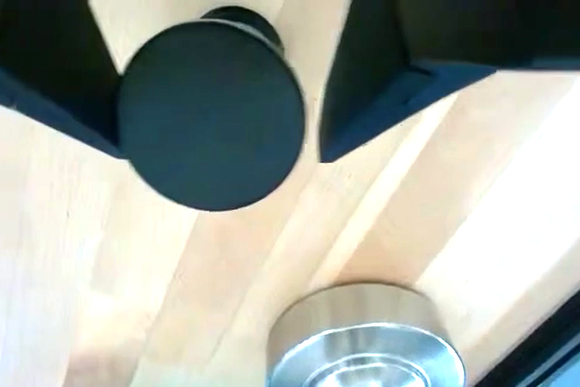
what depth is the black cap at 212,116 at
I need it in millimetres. 90
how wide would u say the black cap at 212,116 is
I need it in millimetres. 45
